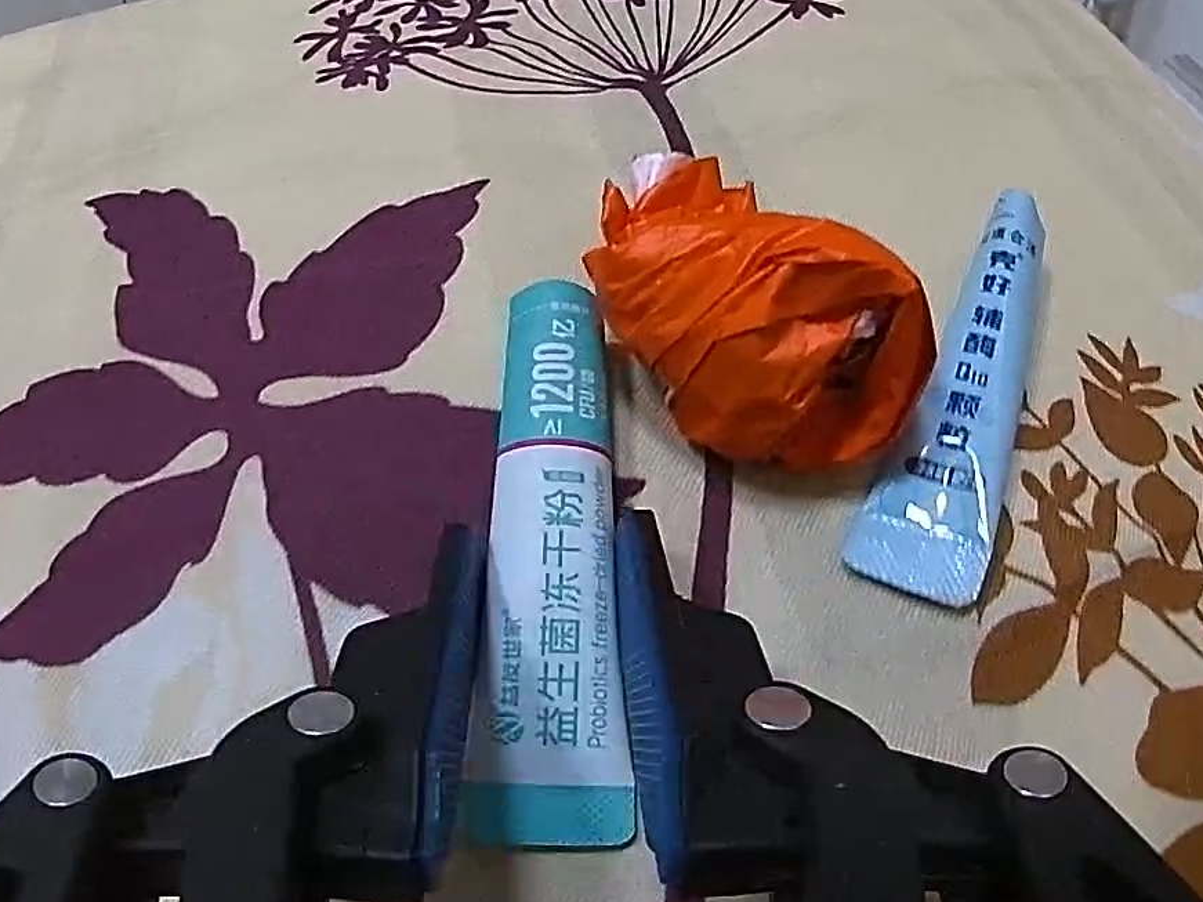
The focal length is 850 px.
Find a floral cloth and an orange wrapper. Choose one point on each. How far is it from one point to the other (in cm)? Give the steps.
Floral cloth: pixel (17, 406), depth ≈ 14.7 cm
Orange wrapper: pixel (792, 339), depth ≈ 11.5 cm
Difference in the image plane ≈ 14.2 cm
Depth difference = 14.7 − 11.5 = 3.2 cm
Total distance = √(difference in the image plane² + depth difference²) = √(14.2² + 3.2²) = 14.6 cm
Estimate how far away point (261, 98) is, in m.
0.208
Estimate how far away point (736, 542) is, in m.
0.128
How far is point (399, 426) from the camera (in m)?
0.144
